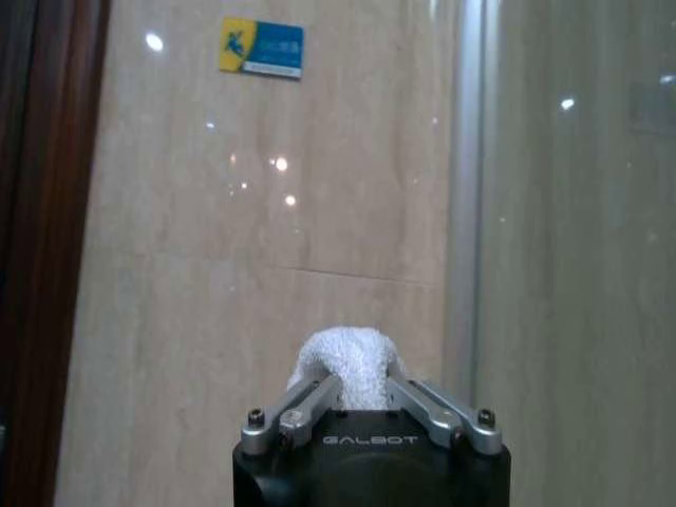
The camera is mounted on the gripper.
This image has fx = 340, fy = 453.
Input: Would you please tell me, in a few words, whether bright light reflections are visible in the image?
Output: Yes, several bright spots.
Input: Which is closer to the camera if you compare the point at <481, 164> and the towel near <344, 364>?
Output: towel near <344, 364>
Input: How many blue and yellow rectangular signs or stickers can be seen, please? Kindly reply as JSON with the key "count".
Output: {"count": 1}
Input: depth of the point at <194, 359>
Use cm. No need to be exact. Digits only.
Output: 45
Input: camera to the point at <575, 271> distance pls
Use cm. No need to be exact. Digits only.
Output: 53
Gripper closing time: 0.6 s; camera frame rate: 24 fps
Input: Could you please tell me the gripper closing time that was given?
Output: 0.6 s
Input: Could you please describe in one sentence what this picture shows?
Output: A robot gripper holds a white, fluffy cloth in front of a shiny beige tiled surface, with a blue and yellow sign or sticker near the top, dark reddish-brown wood on the left and a silvery metal strip on the right.
